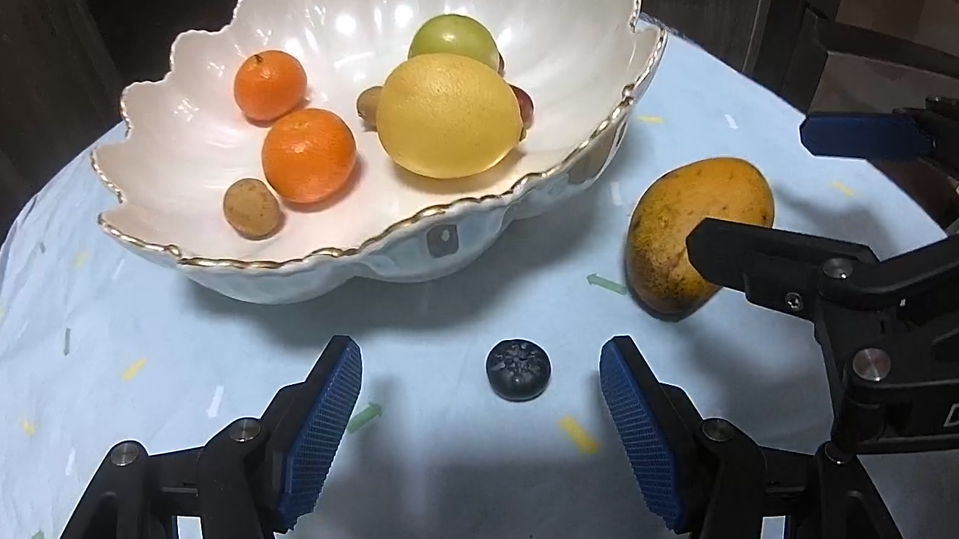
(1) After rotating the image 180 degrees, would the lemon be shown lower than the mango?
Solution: Yes.
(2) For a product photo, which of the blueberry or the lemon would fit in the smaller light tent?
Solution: The blueberry.
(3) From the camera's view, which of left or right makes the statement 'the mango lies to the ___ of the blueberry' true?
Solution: Right.
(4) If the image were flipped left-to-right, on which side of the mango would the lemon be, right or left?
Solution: Right.
